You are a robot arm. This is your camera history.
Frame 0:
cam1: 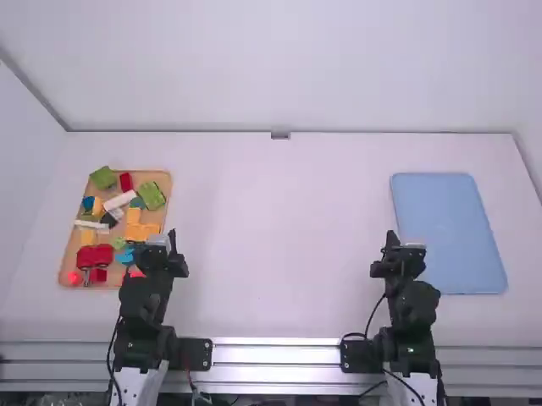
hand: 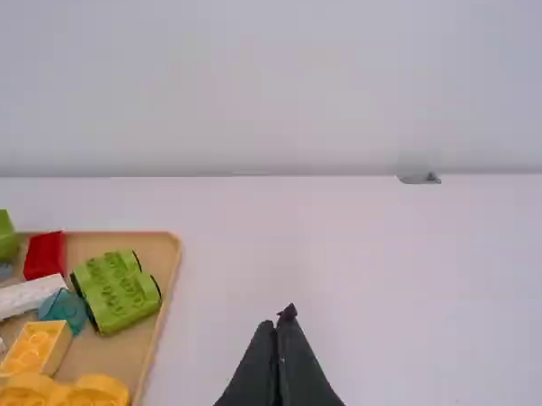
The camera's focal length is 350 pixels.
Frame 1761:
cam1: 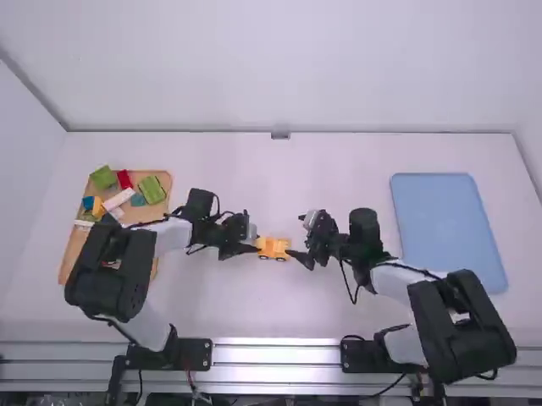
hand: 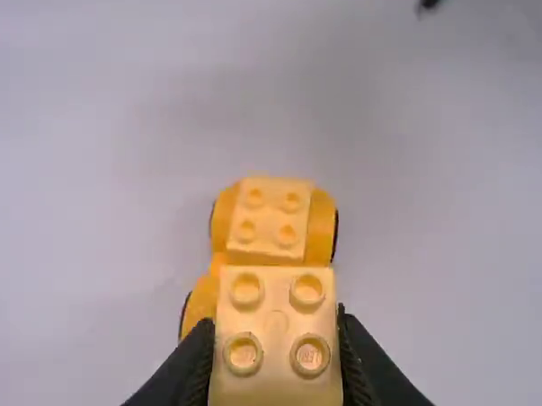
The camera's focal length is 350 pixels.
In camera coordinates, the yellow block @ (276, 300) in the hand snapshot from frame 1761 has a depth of 92 mm.
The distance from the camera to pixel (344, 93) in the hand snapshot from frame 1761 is 245 mm.
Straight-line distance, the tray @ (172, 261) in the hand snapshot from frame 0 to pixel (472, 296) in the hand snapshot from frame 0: 320 mm.
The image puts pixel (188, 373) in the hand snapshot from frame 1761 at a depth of 65 mm.
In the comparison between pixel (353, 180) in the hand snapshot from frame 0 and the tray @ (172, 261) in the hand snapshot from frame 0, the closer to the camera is the tray @ (172, 261) in the hand snapshot from frame 0.
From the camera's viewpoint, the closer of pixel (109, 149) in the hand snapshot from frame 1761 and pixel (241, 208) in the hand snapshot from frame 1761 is pixel (241, 208) in the hand snapshot from frame 1761.
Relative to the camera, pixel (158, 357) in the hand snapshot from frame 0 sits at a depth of 295 mm.
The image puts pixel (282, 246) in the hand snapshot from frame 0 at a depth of 417 mm.
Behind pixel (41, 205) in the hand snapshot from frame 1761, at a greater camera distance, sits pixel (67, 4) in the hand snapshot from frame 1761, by 114 mm.
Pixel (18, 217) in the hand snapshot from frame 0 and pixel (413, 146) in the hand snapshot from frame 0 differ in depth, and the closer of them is pixel (18, 217) in the hand snapshot from frame 0.
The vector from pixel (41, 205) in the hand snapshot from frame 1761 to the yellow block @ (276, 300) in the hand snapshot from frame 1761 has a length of 175 mm.
